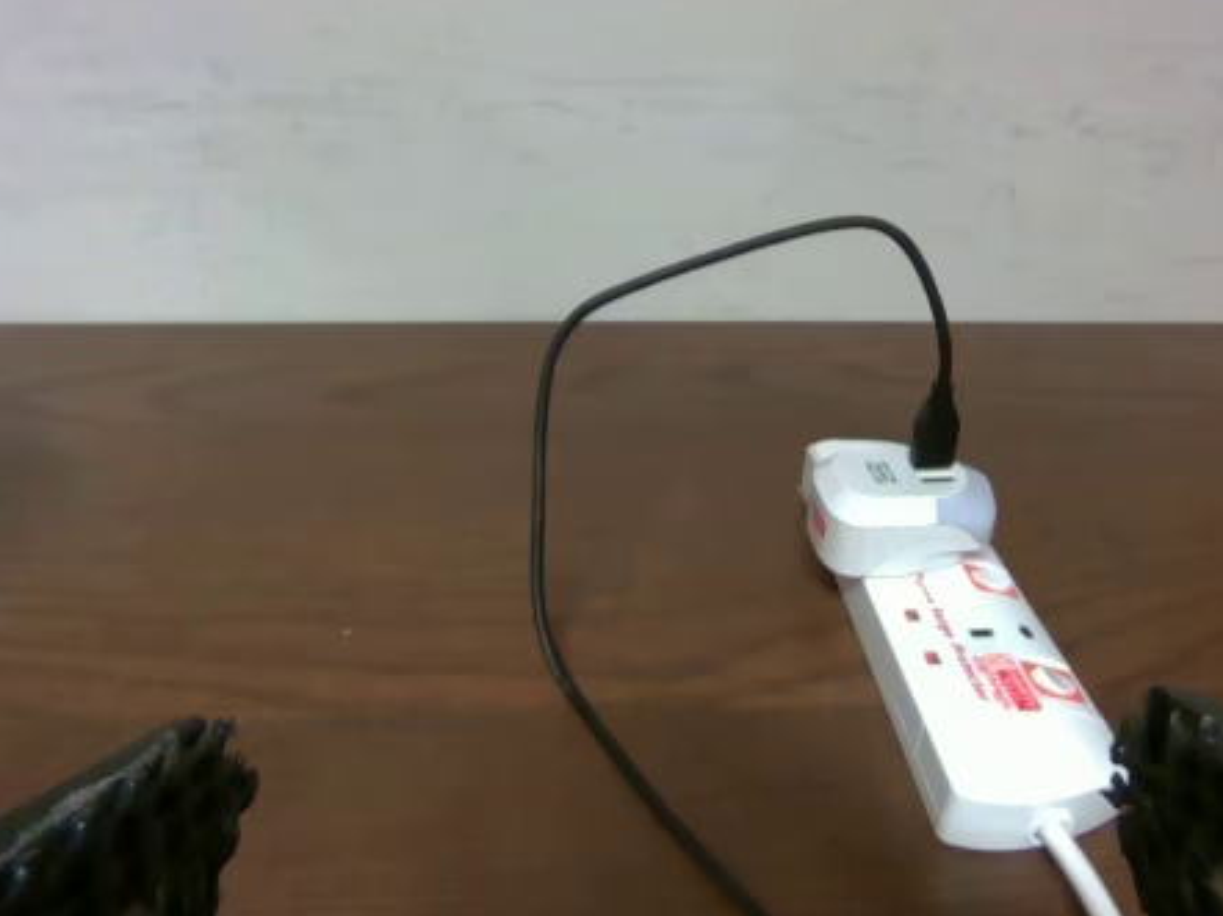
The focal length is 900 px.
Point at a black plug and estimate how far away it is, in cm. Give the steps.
Position in the image: (933, 422)
Edge pixels: (935, 386), (935, 469)
Size in pixels = 469 − 386 = 83 px
Real size ≈ 3.3 cm
Distance = focal length × real size ÷ size in pixels = 900 × 3.3 ÷ 83 = 35.8 cm
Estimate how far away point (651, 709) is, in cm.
31.8
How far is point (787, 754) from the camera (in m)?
0.302
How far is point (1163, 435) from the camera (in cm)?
50.0
